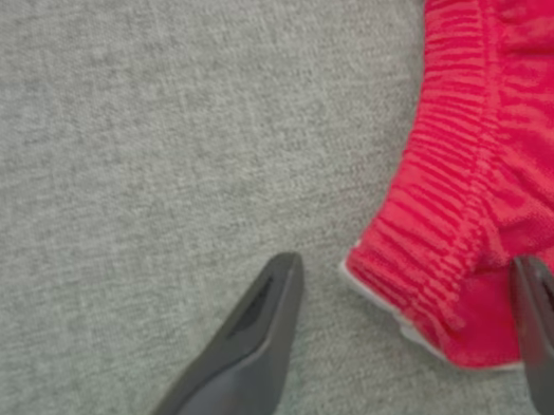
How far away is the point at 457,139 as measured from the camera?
0.11 meters

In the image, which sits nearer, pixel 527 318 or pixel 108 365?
pixel 527 318

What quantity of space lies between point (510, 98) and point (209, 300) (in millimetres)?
78

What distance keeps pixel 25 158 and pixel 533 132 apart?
108 mm

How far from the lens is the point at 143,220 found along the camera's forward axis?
11.7 centimetres

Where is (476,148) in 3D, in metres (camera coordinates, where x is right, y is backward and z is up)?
(0.042, -0.106, 0.013)

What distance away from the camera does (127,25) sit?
133mm

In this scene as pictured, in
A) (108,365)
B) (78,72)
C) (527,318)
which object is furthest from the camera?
(78,72)

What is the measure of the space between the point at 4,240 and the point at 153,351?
1.50 inches

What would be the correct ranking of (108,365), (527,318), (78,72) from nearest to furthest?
(527,318) → (108,365) → (78,72)

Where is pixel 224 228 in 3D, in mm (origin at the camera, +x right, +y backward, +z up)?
(-11, -116, -5)

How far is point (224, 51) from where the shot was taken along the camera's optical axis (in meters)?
0.13

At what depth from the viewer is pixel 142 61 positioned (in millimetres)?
130

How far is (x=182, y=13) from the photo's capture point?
0.440ft

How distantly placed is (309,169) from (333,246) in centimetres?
1.9

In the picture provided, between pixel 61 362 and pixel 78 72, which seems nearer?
pixel 61 362

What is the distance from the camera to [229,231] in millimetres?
115

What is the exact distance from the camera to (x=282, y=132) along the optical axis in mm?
122

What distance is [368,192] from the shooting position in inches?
4.58

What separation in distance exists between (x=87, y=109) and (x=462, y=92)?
3.29 inches

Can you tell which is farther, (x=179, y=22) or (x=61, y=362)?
(x=179, y=22)

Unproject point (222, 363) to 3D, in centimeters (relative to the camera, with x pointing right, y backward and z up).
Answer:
(-0.8, -8.0, -2.4)
